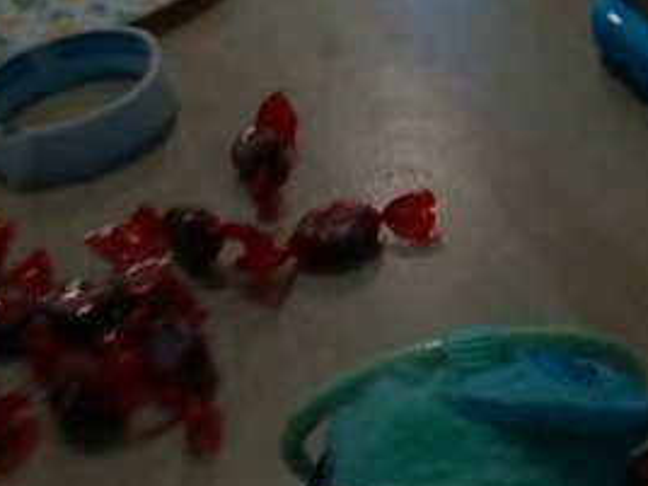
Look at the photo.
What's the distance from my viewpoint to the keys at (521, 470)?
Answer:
approx. 7.9cm
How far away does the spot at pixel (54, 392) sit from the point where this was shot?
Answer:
approx. 25.6cm
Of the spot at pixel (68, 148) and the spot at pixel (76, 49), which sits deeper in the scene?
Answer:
the spot at pixel (76, 49)
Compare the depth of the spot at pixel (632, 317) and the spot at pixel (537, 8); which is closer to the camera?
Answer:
the spot at pixel (632, 317)
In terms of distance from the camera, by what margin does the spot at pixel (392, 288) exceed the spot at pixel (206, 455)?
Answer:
approx. 3.5cm
